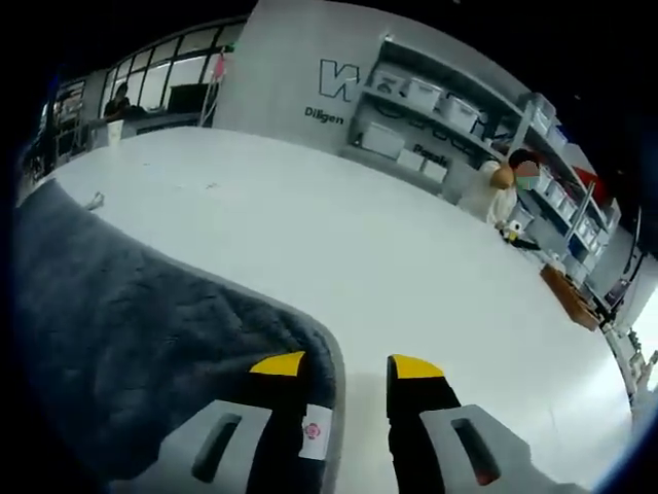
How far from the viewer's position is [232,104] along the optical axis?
1.972 metres

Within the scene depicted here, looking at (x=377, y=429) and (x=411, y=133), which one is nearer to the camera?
(x=377, y=429)

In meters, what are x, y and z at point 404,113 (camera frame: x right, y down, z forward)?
(0.717, -1.574, 1.961)

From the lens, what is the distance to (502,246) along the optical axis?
568 mm

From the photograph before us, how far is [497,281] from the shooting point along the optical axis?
325 mm

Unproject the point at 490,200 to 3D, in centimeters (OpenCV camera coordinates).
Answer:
(98.0, -36.2, 113.2)

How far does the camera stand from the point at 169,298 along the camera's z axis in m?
0.115

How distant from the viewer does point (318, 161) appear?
59.0 centimetres

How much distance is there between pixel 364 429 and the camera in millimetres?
95

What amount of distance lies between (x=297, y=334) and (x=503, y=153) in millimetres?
2799

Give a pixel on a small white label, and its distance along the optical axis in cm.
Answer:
(315,432), 8.6 cm

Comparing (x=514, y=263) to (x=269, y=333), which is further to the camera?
(x=514, y=263)

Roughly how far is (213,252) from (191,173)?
233 mm

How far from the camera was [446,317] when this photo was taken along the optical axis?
0.201 meters

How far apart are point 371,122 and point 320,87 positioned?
0.826 m

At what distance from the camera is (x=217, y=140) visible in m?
0.537

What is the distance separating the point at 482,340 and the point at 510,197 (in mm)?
1496

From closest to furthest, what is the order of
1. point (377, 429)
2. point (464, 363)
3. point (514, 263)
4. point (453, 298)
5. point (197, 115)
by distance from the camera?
point (377, 429), point (464, 363), point (453, 298), point (514, 263), point (197, 115)
